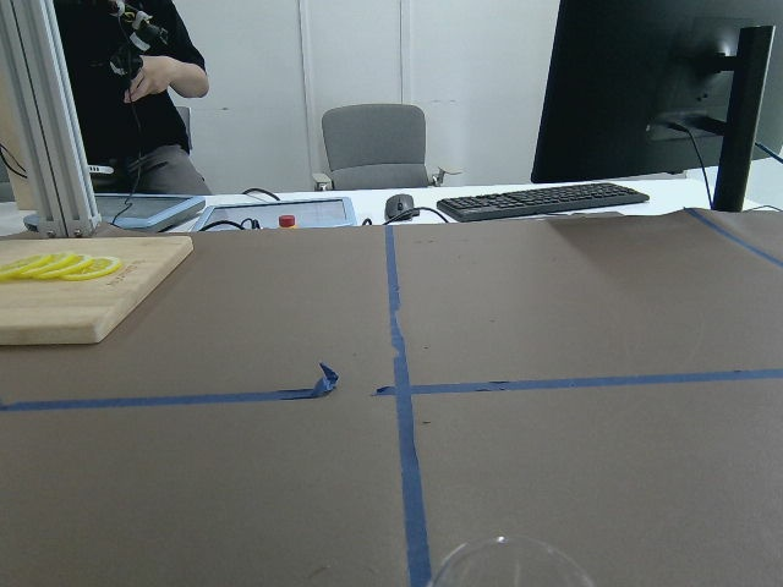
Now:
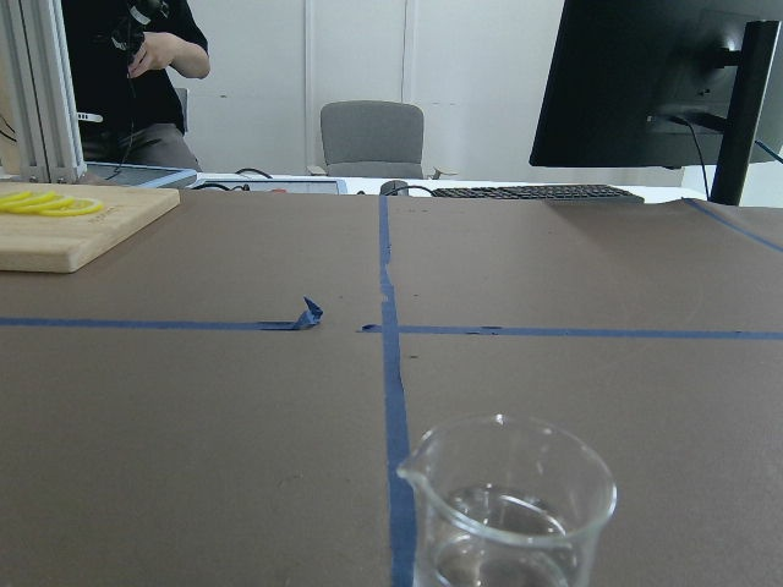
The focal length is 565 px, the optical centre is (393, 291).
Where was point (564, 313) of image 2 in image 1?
[569, 360]
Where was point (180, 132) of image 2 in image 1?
[185, 152]
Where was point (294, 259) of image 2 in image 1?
[307, 312]
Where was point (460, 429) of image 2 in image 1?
[473, 505]
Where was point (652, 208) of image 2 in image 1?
[655, 221]
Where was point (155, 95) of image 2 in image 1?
[159, 117]
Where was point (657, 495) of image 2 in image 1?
[658, 569]
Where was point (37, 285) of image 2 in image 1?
[67, 360]
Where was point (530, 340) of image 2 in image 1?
[536, 395]
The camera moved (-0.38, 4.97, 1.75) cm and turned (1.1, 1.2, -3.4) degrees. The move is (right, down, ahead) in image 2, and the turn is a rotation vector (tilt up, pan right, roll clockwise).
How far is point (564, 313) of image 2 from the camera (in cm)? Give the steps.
Match in image 1: (569, 360)
Lens distortion: small
Corrected for the turn = (569, 360) rotated by (-1.1, -1.2, 3.4) degrees = (552, 381)
Parallax in y = 381 - 313 = 68 px
Pixels from centre = 381 - 291 = 90 px
Depth = (focal length × move down - pixels from centre × move ahead) / parallax = (565 × 4.97 - 90 × 1.75) / 68 = (2808.05 - 157.5) / 68 = 2650.55 / 68 = 39.0 cm
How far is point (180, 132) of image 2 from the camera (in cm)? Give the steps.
Match in image 1: (185, 152)
Lens distortion: small
Corrected for the turn = (185, 152) rotated by (-1.1, -1.2, 3.4) degrees = (181, 150)
Parallax in y = 150 - 132 = 18 px
Pixels from centre = 150 - 291 = -141 px
Depth = (focal length × move down - pixels from centre × move ahead) / parallax = (565 × 4.97 - (-141) × 1.75) / 18 = (2808.05 - (-246.75)) / 18 = 3054.8 / 18 = 169.7 cm
